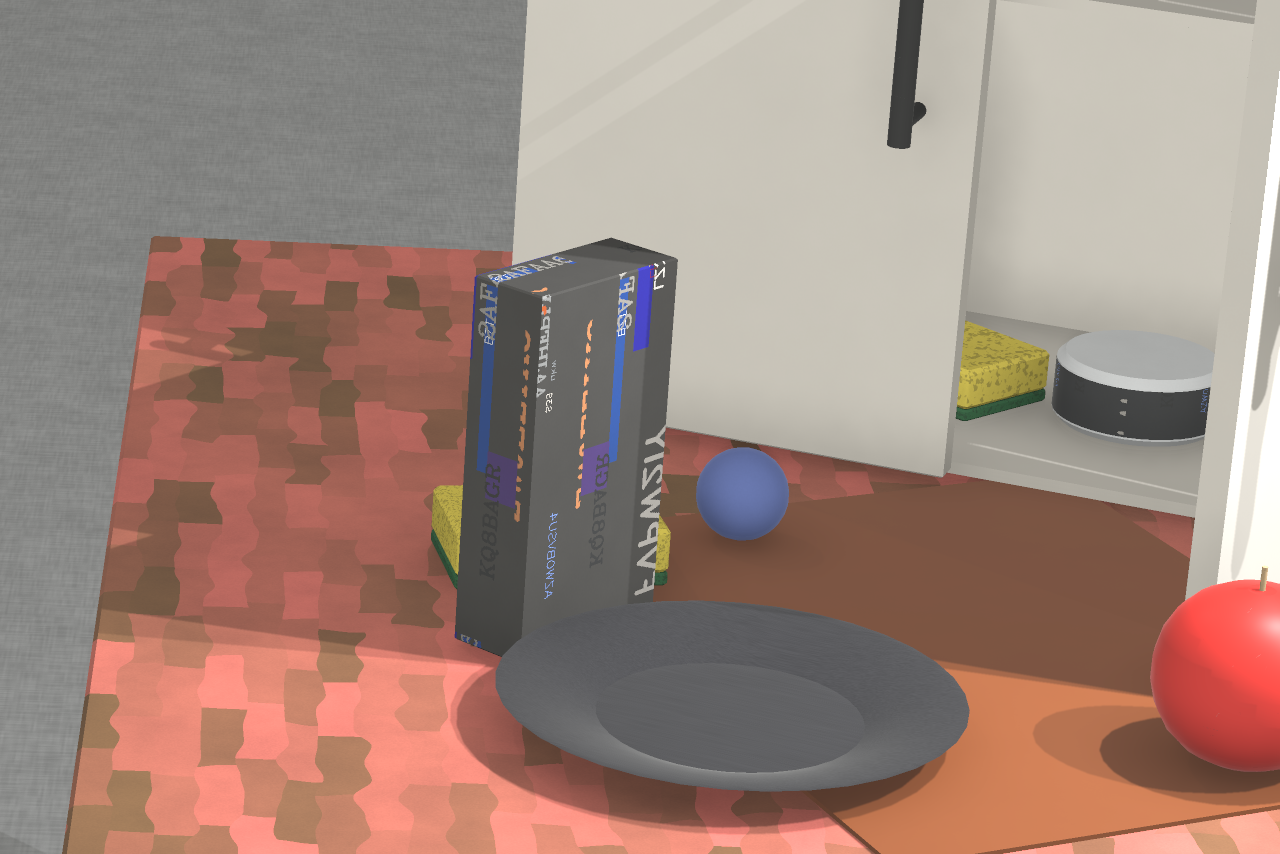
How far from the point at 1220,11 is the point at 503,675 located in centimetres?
48.7

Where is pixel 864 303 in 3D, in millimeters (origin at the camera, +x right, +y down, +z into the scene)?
(108, -59, 1979)

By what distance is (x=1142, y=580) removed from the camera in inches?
74.36

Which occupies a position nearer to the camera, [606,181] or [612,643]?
[612,643]

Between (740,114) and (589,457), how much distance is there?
11.30 inches

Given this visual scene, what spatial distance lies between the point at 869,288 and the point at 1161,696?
360 mm

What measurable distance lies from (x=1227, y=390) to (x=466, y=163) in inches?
123.31

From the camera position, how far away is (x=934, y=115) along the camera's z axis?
1.939m

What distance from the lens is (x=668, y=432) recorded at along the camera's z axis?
204.1 cm

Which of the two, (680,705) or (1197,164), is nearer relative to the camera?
(680,705)

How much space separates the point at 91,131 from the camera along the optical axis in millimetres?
4821

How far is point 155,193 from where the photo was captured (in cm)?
460.4

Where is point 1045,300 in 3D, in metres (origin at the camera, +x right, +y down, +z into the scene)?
(0.217, -0.068, 2.216)

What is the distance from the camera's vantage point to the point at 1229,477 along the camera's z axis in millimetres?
1722

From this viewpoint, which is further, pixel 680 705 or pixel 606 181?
pixel 606 181

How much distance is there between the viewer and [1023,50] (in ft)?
7.146

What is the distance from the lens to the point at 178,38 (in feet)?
17.220

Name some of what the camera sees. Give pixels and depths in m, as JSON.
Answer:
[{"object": "box", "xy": [563, 438], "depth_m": 1.728}, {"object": "plate", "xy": [732, 696], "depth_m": 1.721}]
